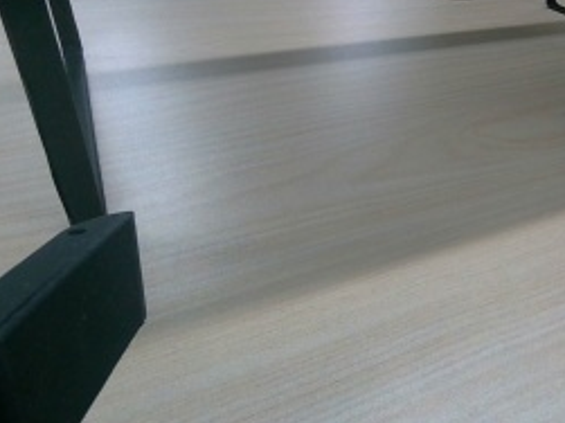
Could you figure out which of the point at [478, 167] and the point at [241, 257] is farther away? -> Out of the point at [478, 167] and the point at [241, 257], the one further from the camera is the point at [478, 167].
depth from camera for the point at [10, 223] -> By my estimate, the point at [10, 223] is 19.8 cm from the camera.
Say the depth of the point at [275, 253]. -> The point at [275, 253] has a depth from the camera of 18.6 cm.
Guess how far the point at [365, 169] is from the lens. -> The point at [365, 169] is at a depth of 22.9 cm.
